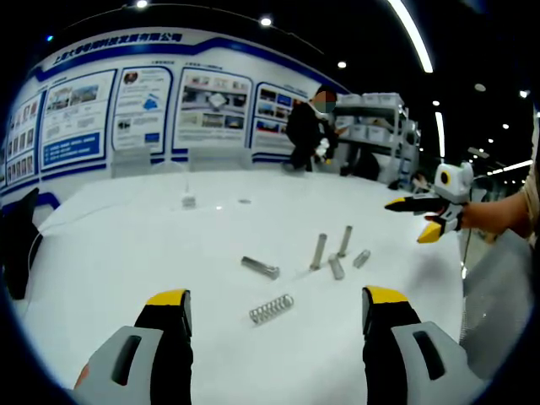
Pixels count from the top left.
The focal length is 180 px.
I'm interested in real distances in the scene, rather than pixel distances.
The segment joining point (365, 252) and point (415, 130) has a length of 144.3 in.
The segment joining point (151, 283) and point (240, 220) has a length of 9.7 in.
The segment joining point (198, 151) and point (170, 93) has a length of 50.1 in.
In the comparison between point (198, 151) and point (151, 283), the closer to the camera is point (151, 283).
